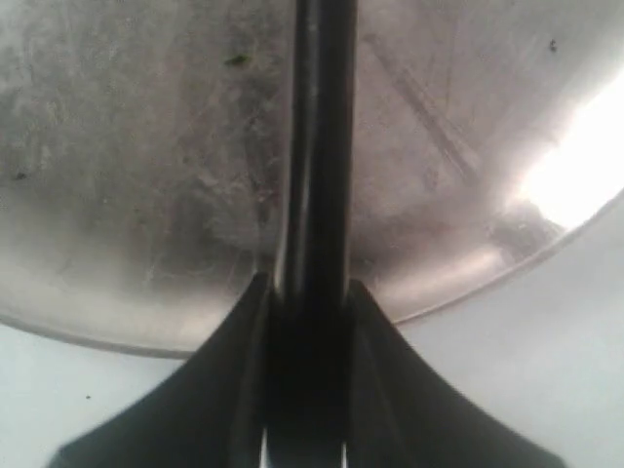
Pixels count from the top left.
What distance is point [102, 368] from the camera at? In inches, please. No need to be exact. 5 inches
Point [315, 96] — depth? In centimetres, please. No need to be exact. 10 centimetres
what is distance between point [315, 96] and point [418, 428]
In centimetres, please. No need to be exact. 7 centimetres
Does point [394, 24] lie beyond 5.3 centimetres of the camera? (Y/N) Y
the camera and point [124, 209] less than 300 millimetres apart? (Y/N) Y
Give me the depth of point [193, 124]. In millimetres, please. 120 millimetres
